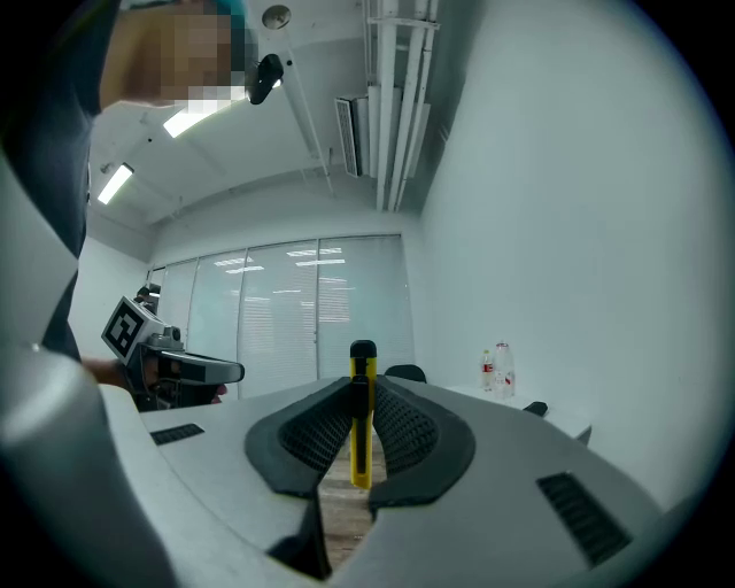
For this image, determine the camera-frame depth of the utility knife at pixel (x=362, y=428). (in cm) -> 9.5
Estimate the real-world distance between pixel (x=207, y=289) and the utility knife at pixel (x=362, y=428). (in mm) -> 3365
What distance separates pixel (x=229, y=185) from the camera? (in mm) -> 2265
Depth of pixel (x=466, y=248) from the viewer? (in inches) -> 47.6
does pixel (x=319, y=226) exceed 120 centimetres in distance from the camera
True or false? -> true
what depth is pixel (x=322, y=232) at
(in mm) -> 2354
